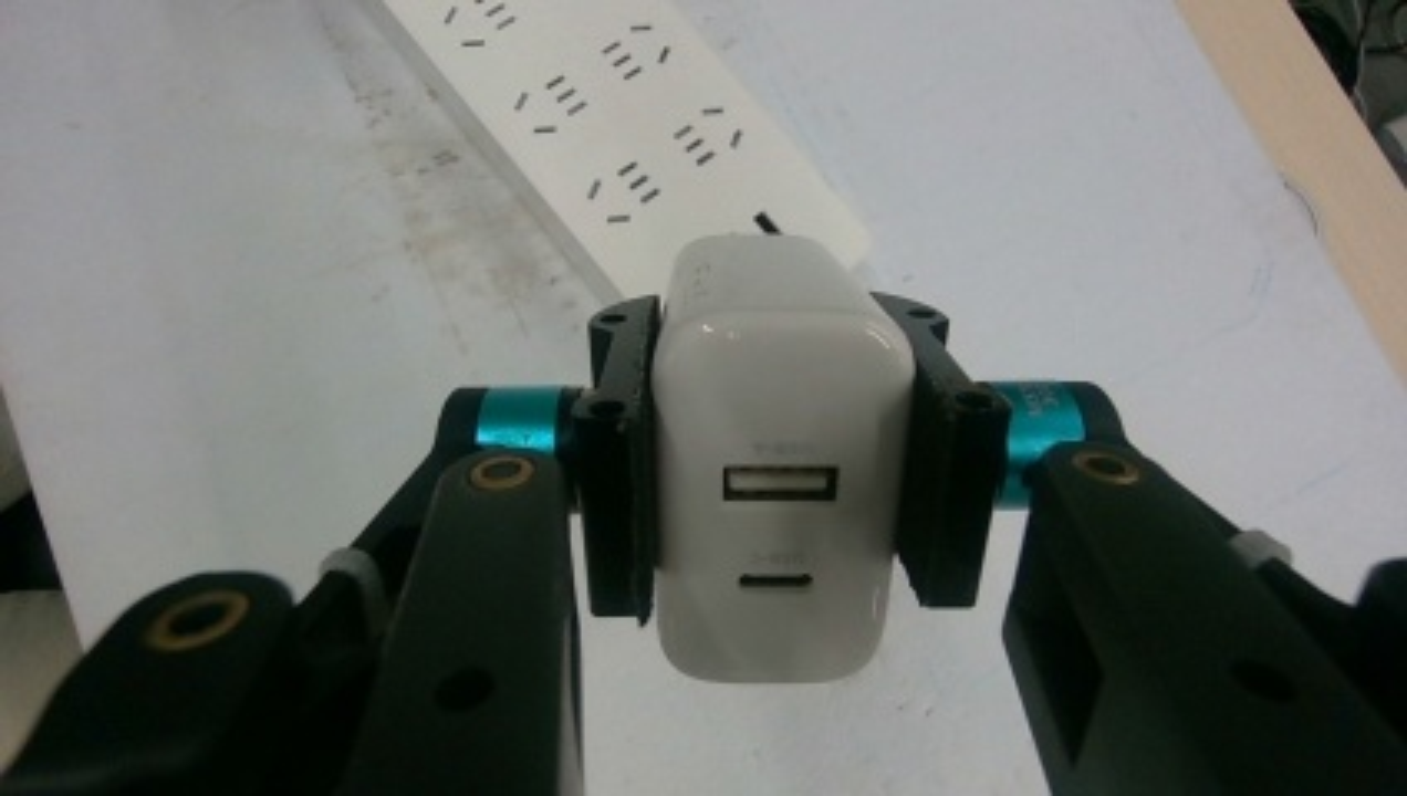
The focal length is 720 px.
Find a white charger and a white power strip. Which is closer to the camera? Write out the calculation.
White charger: at (784, 356), depth ≈ 8.2 cm
White power strip: at (589, 91), depth ≈ 25.8 cm
Compare the depths: 8.2 < 25.8
Closer to the camera: white charger
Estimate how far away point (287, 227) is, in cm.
26.3
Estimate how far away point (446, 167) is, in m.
0.276
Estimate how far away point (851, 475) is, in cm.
8.7
